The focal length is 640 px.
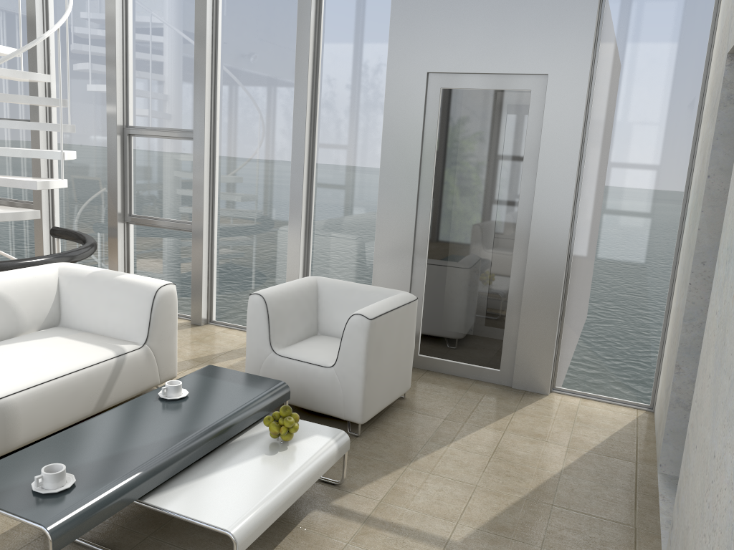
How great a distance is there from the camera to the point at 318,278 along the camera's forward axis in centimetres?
419

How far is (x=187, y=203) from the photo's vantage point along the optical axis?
17.7 feet

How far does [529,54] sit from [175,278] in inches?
135

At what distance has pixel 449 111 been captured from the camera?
433cm

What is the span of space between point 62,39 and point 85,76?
1.33 feet

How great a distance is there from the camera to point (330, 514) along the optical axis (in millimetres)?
2752

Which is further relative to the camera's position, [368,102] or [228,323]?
[228,323]

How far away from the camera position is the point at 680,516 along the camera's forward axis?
7.37ft

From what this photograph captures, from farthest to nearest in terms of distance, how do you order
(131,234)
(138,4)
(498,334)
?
(131,234) > (138,4) > (498,334)

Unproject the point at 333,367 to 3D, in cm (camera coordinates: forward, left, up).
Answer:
(350, 18, -51)

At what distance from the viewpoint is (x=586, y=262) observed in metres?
4.20

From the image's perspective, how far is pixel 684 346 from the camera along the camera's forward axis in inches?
126

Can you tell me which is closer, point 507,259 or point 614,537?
point 614,537

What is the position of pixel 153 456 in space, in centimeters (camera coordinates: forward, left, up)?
(236, 79, -67)

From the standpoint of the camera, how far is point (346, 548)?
2.52m

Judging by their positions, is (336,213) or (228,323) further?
(228,323)

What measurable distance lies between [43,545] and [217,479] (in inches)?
27.6

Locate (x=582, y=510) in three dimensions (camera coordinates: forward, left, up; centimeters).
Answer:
(291, -99, -108)

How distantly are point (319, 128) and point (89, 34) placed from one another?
2.39 metres

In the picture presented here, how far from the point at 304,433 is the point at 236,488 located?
21.4 inches

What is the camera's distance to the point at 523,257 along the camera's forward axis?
4269 millimetres

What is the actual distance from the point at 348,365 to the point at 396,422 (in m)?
0.55

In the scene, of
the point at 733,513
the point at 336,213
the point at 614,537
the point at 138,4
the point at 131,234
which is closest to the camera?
the point at 733,513
